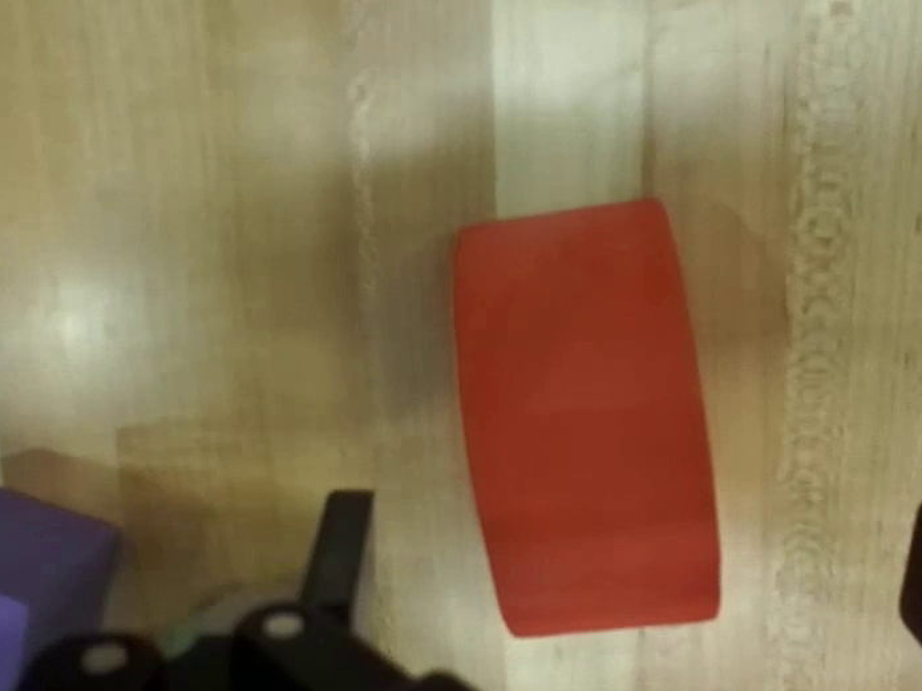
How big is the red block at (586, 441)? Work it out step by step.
True size ~ 7.1 cm
Edges: (555, 214), (613, 627)
Size in the image = sqrt((613 - 555)**2 + (627 - 214)**2) = 417 px
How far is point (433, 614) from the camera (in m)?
0.203
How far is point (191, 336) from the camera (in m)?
0.196
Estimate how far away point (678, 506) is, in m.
0.151
